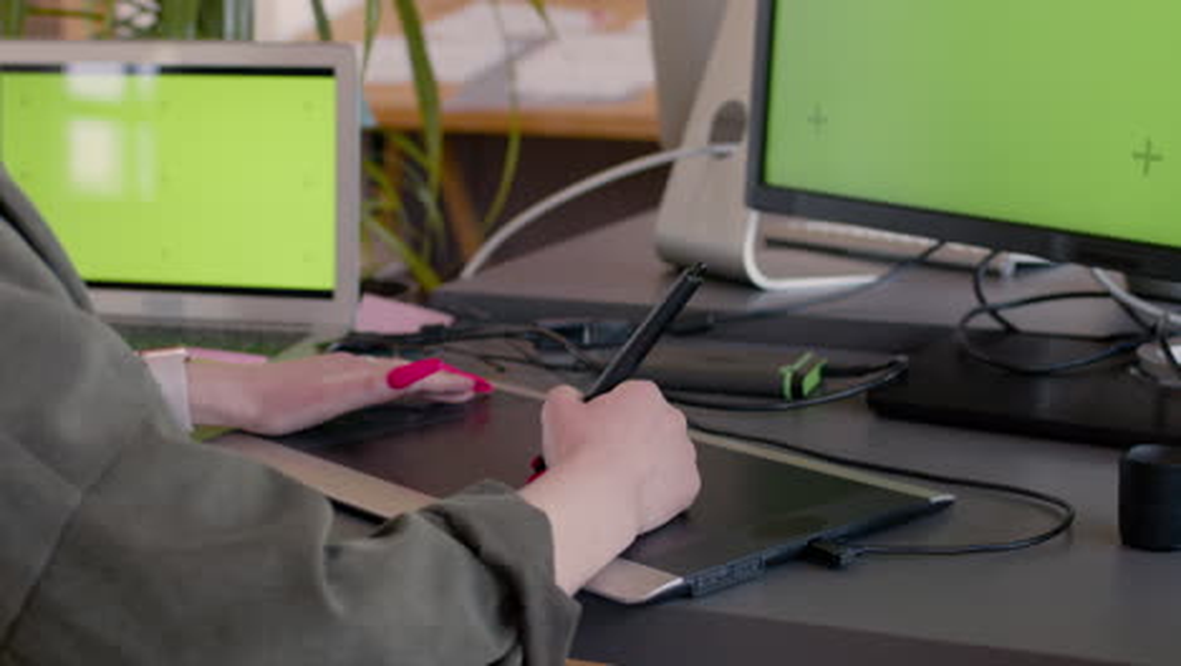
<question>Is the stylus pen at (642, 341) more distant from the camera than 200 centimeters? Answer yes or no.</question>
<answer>no</answer>
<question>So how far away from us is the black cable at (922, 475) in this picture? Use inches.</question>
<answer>53.6 inches from the camera.</answer>
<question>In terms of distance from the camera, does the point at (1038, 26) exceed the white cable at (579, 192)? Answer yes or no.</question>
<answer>no</answer>
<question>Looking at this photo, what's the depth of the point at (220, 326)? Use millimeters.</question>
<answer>It's 1746 millimeters away.</answer>
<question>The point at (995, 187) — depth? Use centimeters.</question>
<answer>The camera is 155.0 centimeters from the point at (995, 187).</answer>
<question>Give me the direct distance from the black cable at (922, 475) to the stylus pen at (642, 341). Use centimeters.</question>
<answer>~17.4 centimeters</answer>
